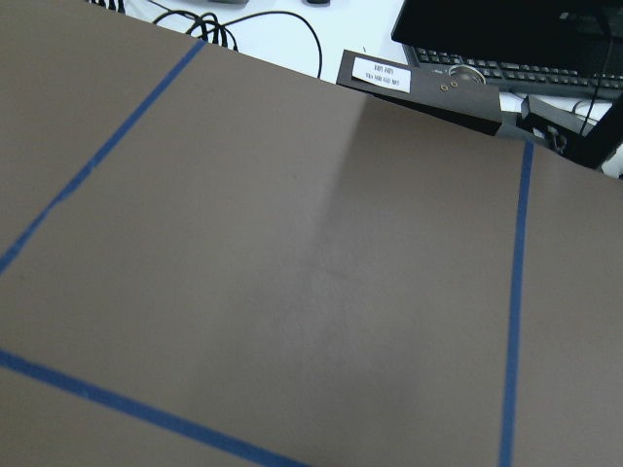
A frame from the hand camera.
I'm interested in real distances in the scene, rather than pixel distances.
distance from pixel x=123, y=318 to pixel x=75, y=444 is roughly 8.7 centimeters
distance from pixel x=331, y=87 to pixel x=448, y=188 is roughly 18.3 centimeters
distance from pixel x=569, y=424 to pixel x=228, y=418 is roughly 25.8 centimeters
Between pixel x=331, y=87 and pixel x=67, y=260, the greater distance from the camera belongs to pixel x=331, y=87.
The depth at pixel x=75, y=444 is 28.4 centimeters.
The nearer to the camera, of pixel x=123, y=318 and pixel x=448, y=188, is pixel x=123, y=318.
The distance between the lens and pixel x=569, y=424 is 34.3 centimeters.
